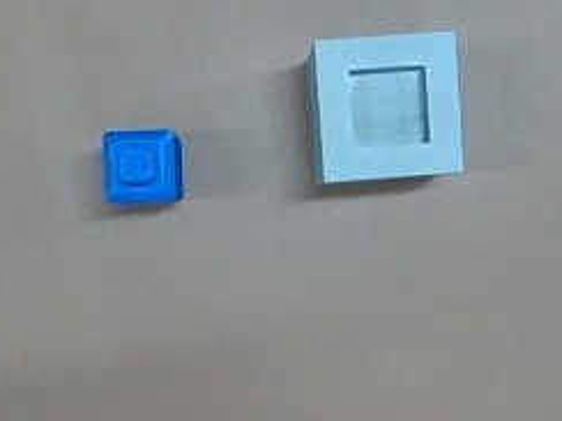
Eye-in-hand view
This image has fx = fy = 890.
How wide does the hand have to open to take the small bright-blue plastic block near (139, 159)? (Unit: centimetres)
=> My estimate is 4.8 centimetres.
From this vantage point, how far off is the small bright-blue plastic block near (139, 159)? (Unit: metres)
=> Somewhere near 0.567 metres.
